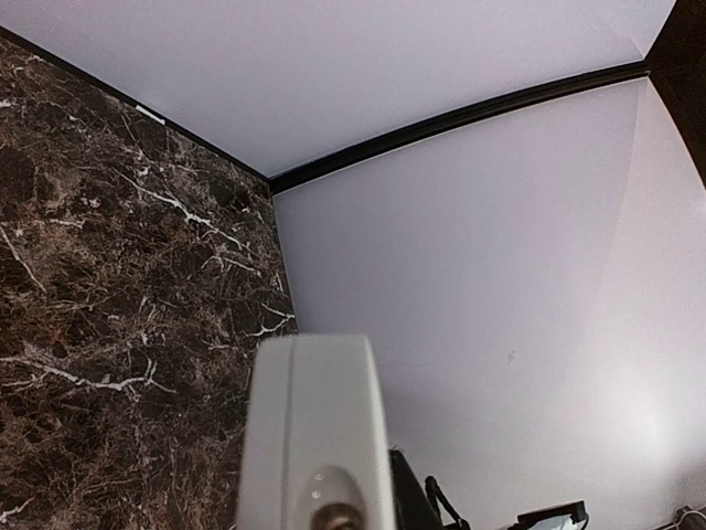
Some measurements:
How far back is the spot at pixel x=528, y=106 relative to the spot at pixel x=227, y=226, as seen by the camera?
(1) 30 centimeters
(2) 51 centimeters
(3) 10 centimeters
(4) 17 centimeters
3

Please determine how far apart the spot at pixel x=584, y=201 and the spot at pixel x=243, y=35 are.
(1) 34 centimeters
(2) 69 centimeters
2

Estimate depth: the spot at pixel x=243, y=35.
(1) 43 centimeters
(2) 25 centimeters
1

